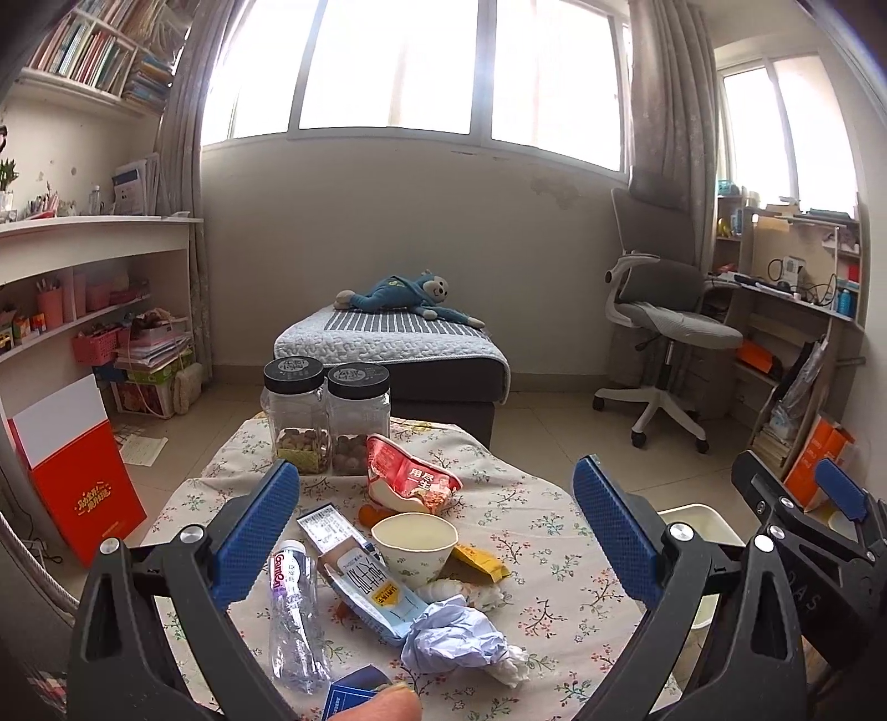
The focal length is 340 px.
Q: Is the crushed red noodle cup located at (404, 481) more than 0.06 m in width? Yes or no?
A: Yes.
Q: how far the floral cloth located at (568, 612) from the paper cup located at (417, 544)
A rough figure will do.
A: 0.19 m.
